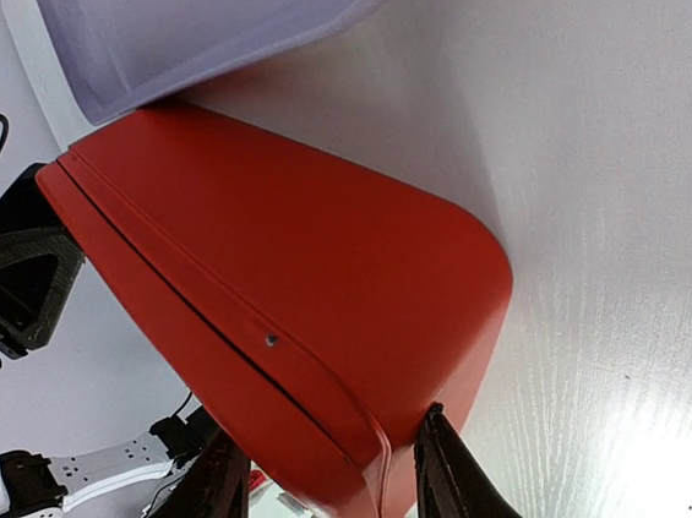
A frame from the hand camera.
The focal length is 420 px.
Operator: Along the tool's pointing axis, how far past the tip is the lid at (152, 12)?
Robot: 11.3 centimetres from the fingertips.
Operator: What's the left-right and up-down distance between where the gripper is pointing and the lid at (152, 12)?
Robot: Move 7.3 centimetres left and 10.1 centimetres up to align with the lid at (152, 12).
